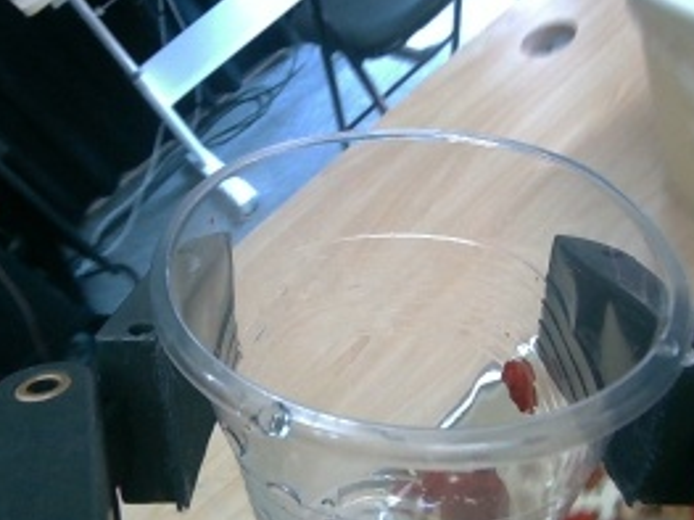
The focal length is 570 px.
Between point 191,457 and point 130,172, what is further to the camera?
point 130,172

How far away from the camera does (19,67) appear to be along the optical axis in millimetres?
1774

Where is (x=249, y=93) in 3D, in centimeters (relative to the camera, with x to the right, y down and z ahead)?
(-37.5, -63.6, 217.6)

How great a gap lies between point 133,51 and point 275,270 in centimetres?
196.9

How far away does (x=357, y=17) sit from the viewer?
3.704 feet

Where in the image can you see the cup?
[412,378]

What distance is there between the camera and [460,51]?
1.917ft

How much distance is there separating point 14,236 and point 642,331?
5.551 feet

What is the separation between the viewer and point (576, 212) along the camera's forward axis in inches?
4.03

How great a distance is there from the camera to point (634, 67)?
458 mm

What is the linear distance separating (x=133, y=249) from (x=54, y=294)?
1.376 ft

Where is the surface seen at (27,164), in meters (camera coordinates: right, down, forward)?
(-1.085, -0.322, 1.906)

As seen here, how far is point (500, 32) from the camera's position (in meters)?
0.57

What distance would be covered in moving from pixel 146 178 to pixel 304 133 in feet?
2.13

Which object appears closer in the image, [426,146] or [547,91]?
[426,146]

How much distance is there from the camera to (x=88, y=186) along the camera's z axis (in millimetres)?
2041

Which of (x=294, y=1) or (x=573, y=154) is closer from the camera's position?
(x=573, y=154)

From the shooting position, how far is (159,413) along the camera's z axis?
0.248 ft
